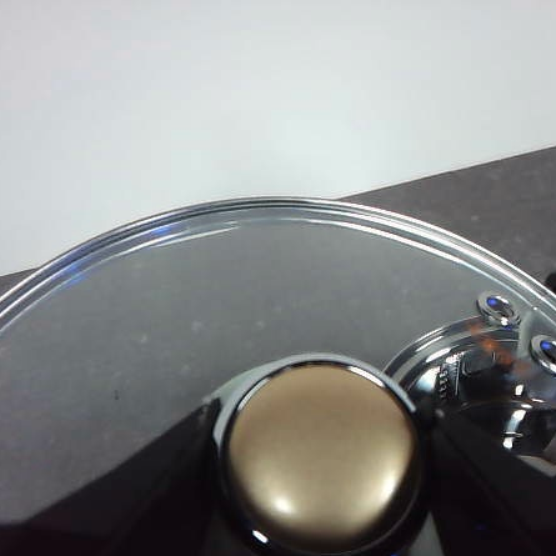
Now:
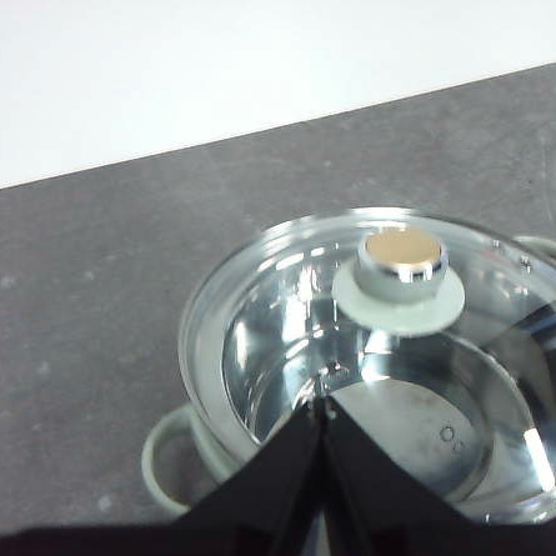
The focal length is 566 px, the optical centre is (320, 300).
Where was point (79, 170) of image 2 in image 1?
hidden
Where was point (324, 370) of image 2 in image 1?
hidden
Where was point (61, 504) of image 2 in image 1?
hidden
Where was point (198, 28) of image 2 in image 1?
[360, 98]
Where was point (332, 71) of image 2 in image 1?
[483, 126]
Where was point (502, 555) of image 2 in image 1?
on the gripper
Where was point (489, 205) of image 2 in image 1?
out of view
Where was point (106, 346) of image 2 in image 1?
hidden
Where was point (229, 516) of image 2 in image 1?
on the gripper
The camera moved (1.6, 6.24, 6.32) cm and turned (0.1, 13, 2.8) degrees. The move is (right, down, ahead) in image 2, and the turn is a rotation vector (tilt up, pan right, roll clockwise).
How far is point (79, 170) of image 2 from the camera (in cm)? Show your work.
Same point in image 1: hidden, so can't triangulate
Depth: about 73.3 cm
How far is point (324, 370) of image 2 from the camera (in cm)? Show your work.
Same point in image 1: hidden, so can't triangulate
Depth: about 37.4 cm
